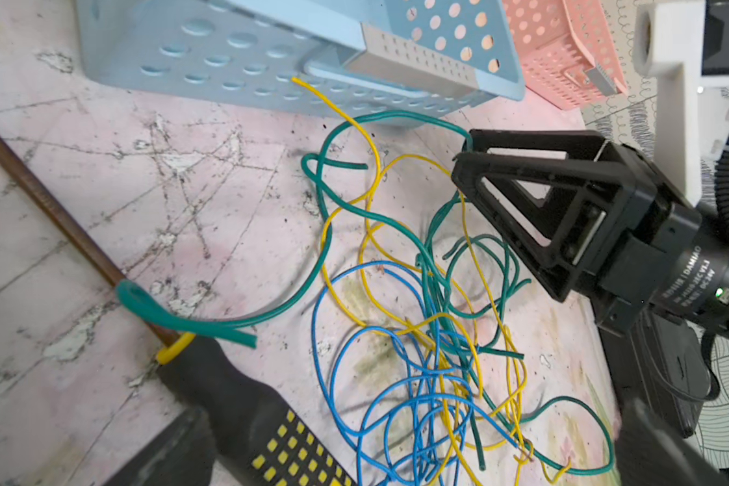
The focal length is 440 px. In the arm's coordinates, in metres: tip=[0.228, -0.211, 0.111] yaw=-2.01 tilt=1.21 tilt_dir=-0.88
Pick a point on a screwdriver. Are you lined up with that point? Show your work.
Screwdriver: pixel (264, 440)
Where the gripper would land, going straight down: (233, 443)
Error right in the image ≈ 0.010 m
Error up in the image ≈ 0.000 m
Image right, in the arm's axes = (cos(yaw), sin(yaw)) = (cos(-2.01), sin(-2.01)) = (-0.425, -0.905)
Image up, in the arm's axes = (-sin(yaw), cos(yaw)) = (0.905, -0.425)
Move = error right × image right + error up × image up = 0.010 × (-0.425, -0.905) + 0.000 × (0.905, -0.425) = (-0.004, -0.009) m
Target = tip + move = (0.228, -0.211) + (-0.004, -0.009) = (0.224, -0.220) m
Distance to move = √((-0.004)² + (-0.009)²) = 0.010 m
Lined up (within 0.02 m)? 0.010 < 0.02, so yes
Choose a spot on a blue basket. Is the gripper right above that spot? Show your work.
Blue basket: pixel (204, 55)
Where the gripper would land, going straight down: (233, 443)
Error right in the image ≈ -0.046 m
Error up in the image ≈ 0.112 m
Image right, in the arm's axes = (cos(yaw), sin(yaw)) = (cos(-2.01), sin(-2.01)) = (-0.425, -0.905)
Image up, in the arm's axes = (-sin(yaw), cos(yaw)) = (0.905, -0.425)
Move = error right × image right + error up × image up = -0.046 × (-0.425, -0.905) + 0.112 × (0.905, -0.425) = (0.121, -0.006) m
Target = tip + move = (0.228, -0.211) + (0.121, -0.006) = (0.349, -0.217) m
Distance to move = √(0.121² + (-0.006)²) = 0.121 m
Lined up (within 0.02 m)? 0.121 ≥ 0.02, so no
